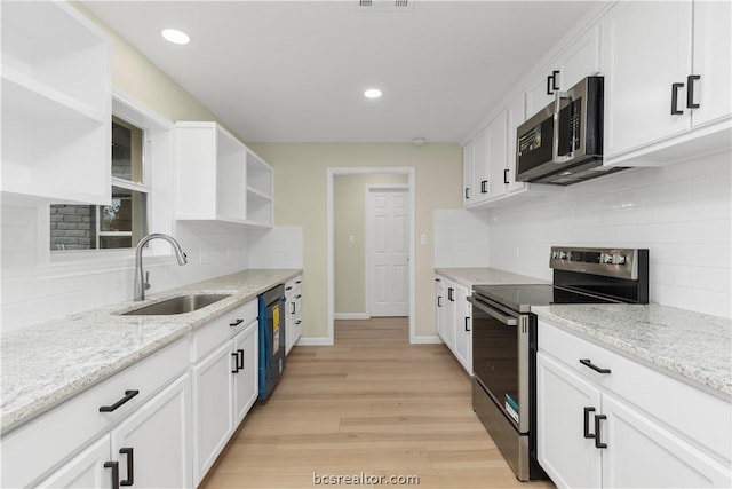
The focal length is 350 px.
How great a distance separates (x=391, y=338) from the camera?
14.4 feet

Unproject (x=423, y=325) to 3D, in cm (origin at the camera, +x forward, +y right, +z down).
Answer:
(413, 69, 97)

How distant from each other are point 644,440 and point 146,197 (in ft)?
9.34

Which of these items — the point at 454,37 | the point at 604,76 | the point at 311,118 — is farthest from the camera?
the point at 311,118

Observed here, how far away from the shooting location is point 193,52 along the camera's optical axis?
2107 millimetres

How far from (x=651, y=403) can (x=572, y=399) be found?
1.33 feet

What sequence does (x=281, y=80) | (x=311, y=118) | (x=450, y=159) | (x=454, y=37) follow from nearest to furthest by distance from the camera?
(x=454, y=37) → (x=281, y=80) → (x=311, y=118) → (x=450, y=159)

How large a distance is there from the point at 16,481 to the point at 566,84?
2628mm

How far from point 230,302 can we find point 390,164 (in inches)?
109

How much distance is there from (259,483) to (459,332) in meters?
1.98

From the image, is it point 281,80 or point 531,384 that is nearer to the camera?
point 531,384

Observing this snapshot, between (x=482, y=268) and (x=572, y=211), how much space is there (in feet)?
5.27

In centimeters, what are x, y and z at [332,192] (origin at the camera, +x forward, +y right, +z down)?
(415, -41, -62)

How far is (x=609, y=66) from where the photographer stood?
1.61m

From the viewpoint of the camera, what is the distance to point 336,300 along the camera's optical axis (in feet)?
18.1

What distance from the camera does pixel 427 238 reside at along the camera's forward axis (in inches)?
162

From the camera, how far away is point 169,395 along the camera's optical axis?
4.41 feet

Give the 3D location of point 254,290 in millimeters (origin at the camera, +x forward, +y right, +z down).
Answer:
(2385, -771, 316)

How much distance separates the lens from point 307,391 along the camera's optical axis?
287cm

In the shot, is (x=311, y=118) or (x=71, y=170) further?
(x=311, y=118)

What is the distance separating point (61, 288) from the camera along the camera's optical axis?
155 centimetres

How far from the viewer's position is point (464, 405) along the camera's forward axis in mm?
2582

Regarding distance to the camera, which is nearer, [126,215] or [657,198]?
[657,198]
